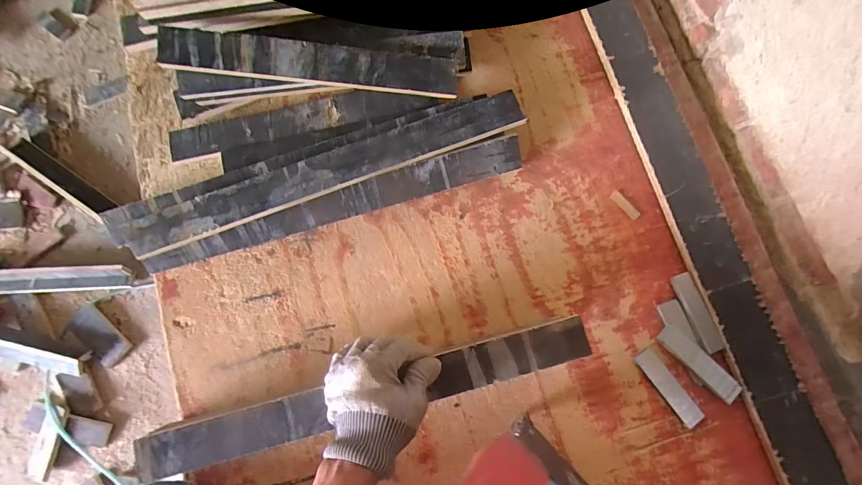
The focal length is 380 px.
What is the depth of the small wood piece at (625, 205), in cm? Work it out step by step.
Edges: (612, 192), (638, 218)
Physical span: about 5.1 cm
Span in the image = sqrt((638 - 612)^2 + (218 - 192)^2) = 37 px
Depth = focal length * physical span / span in the image = 380 * 5.1 / 37 = 52.4 cm
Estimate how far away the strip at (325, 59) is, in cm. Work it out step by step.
Edges: (159, 45), (457, 79)
Physical span: about 38.4 cm
Span in the image = sqrt((457 - 159)^2 + (79 - 45)^2) = 300 px
Depth = focal length * physical span / span in the image = 380 * 38.4 / 300 = 48.6 cm
